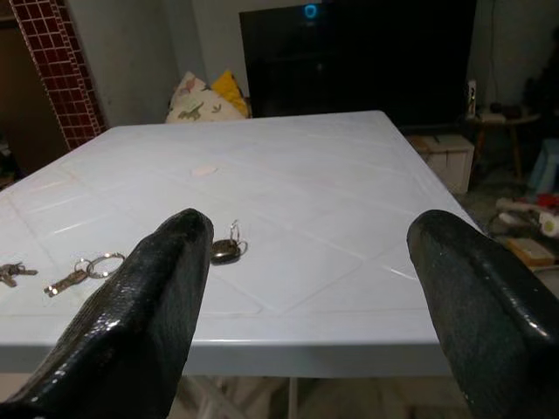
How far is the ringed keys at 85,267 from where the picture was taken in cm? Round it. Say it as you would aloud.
Forty centimetres.
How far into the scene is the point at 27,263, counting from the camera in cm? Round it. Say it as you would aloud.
Forty-two centimetres.
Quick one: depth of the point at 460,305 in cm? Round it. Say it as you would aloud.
Seven centimetres.
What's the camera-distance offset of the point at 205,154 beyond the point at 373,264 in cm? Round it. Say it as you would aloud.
Forty-one centimetres.
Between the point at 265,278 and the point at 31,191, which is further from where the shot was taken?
The point at 31,191.
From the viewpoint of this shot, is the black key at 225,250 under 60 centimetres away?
Yes.
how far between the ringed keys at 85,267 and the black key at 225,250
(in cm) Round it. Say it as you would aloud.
Seventeen centimetres.
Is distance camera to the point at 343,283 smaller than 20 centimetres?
No.
